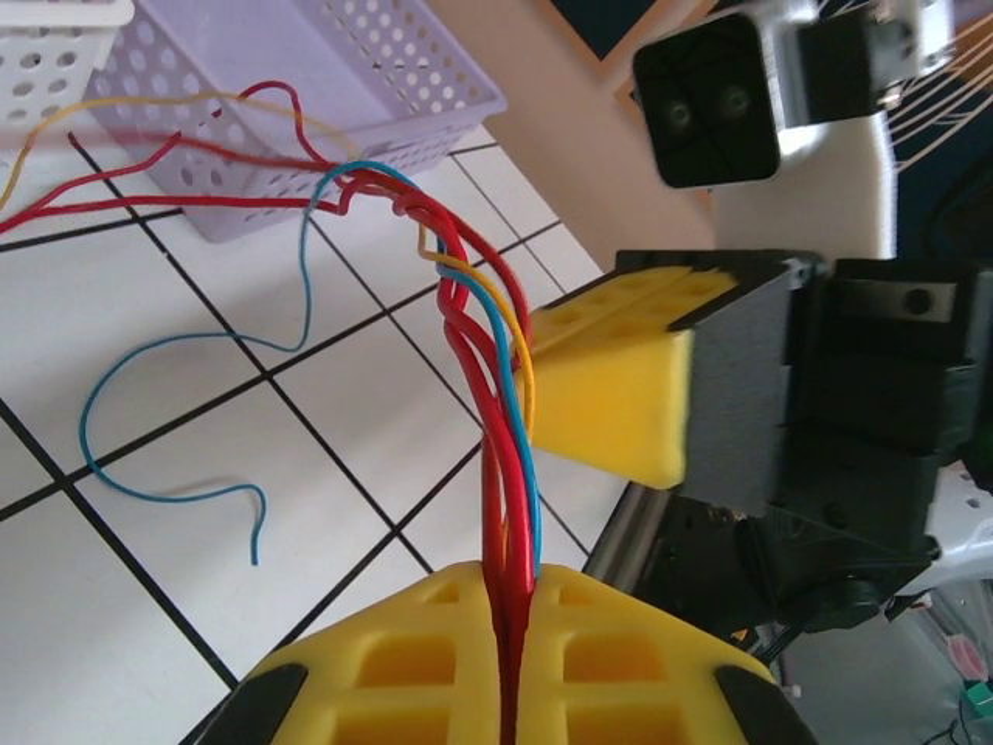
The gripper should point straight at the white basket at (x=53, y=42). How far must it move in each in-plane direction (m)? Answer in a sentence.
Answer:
To point right at the white basket at (x=53, y=42), I need to shift 0.174 m left and 0.083 m up.
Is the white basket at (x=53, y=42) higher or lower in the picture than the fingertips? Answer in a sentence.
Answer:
The white basket at (x=53, y=42) is higher in the picture.
